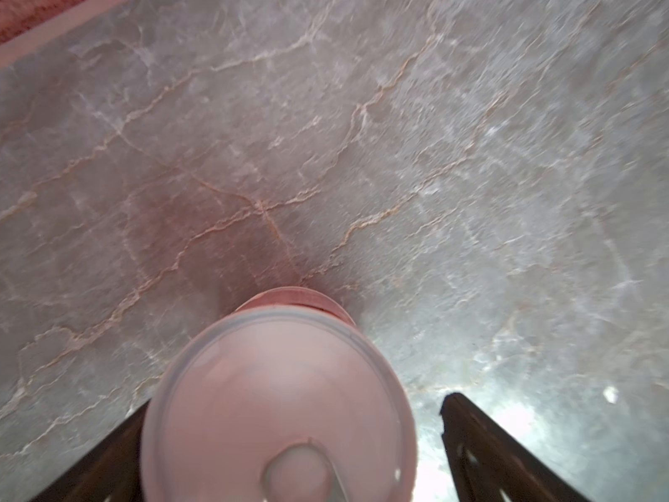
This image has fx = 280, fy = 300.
Say how far the table at 516,418 is from the spot at 321,370. (Unit: centimeters) Roughly is fine. Write numbers in words.
=> Twelve centimetres.
Say how far the can at 277,405 is from the spot at 556,119. (Unit: centimeters) Roughly is fine. Write numbers in words.
=> Eighteen centimetres.
Say how far the spot at 592,150 is from the spot at 490,267. (Unit: centimeters) Roughly is fine. Write numbers in words.
=> Eight centimetres.
Say how far the spot at 276,59 is from the spot at 68,139. (Unit: centimeters) Roughly is fine. Write numbers in words.
=> Eleven centimetres.
the depth at the spot at 276,59, in centimeters? Roughly is fine. Write numbers in words.
=> Fourteen centimetres.
Next: the table at 516,418 or the can at 277,405, which is closer to the camera?
=> The can.
